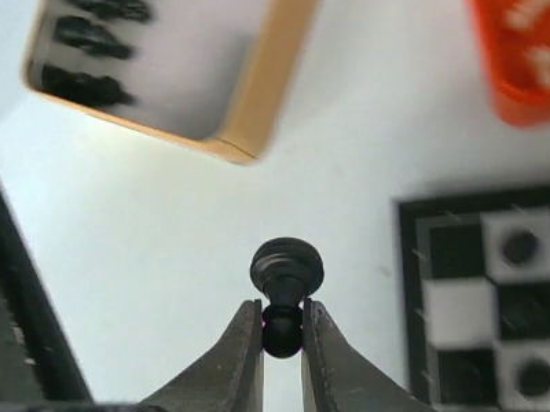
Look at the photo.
Along the camera's viewing axis, the black pawn @ 285,278 is 15.2 centimetres out.
The spot at 487,169 lies at roughly 31.9 centimetres from the camera.
Between the spot at 486,386 and the spot at 354,69, the one closer to the camera is the spot at 486,386.
